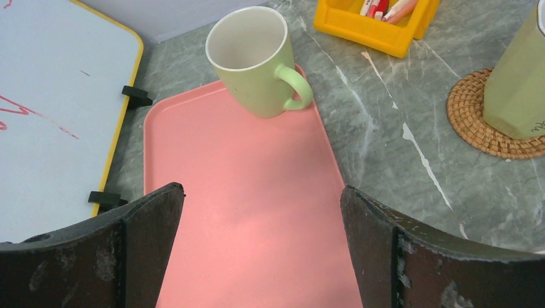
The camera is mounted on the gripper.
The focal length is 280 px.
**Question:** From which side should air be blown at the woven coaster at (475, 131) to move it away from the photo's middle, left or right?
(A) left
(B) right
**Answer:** (A)

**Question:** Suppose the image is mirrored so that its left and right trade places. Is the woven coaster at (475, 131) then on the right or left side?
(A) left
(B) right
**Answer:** (A)

